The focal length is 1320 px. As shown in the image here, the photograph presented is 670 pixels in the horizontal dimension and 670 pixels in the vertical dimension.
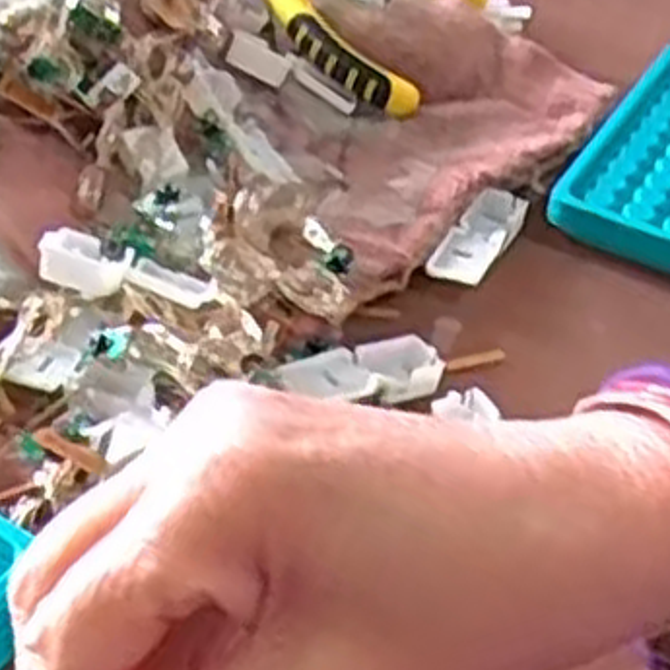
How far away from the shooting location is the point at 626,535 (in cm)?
23.2

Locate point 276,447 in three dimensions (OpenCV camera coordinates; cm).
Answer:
(-1.0, 1.9, 22.3)

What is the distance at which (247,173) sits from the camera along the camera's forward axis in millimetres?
475

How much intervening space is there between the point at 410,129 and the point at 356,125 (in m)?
0.022

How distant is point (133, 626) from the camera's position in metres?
0.221

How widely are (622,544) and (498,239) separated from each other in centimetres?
26.2

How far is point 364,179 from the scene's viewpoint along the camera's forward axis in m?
0.505

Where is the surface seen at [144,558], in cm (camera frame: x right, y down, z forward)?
(-3.1, 3.7, 21.8)

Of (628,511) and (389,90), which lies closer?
(628,511)

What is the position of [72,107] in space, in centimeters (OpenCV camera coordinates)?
(-9.2, -8.0, 46.9)

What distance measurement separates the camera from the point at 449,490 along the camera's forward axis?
227 mm

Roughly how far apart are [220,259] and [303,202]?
0.067 meters

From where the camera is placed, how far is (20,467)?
1.301 feet

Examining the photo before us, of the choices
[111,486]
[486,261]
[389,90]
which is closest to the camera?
[111,486]

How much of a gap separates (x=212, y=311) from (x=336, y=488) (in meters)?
0.196

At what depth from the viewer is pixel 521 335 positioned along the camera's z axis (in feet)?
1.501

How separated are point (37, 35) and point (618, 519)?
12.98 inches

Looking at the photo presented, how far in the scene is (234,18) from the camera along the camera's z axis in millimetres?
551

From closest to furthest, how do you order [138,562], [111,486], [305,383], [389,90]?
[138,562] < [111,486] < [305,383] < [389,90]

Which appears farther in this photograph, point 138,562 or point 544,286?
point 544,286

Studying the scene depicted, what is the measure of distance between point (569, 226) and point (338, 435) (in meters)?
0.281

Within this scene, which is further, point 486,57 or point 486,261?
point 486,57

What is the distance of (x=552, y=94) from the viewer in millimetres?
550
